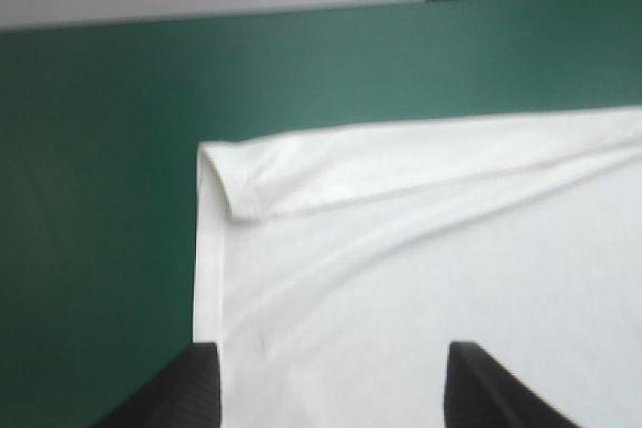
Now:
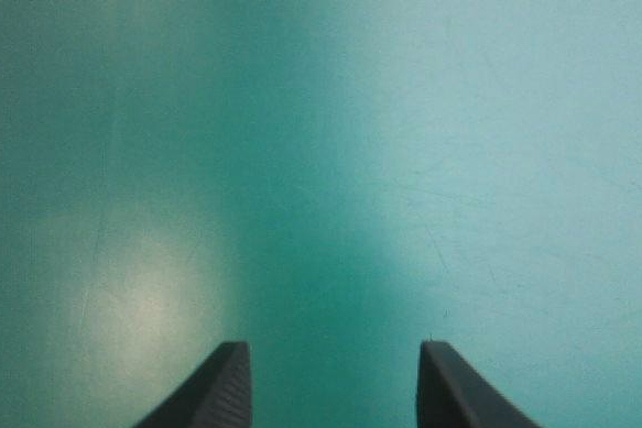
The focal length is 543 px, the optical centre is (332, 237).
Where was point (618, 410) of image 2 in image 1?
out of view
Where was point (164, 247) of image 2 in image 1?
out of view
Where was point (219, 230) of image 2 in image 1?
out of view
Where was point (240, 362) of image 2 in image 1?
on the gripper
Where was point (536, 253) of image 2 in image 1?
out of view
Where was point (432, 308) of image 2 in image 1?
out of view
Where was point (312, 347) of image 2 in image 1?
out of view
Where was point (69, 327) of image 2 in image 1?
out of view
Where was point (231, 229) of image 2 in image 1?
out of view
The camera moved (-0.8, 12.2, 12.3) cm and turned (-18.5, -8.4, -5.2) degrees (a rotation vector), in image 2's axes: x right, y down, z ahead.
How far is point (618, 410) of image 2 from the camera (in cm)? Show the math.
Same point in image 1: out of view, so can't triangulate
Depth by eye ≈ 28.0 cm
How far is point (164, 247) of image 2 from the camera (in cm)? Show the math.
Same point in image 1: out of view, so can't triangulate
Depth by eye ≈ 29.5 cm
